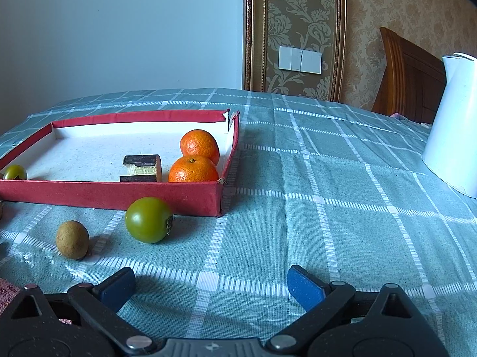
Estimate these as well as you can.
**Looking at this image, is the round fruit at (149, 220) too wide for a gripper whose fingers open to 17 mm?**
Yes.

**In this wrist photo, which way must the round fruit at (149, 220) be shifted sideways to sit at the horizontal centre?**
Right.

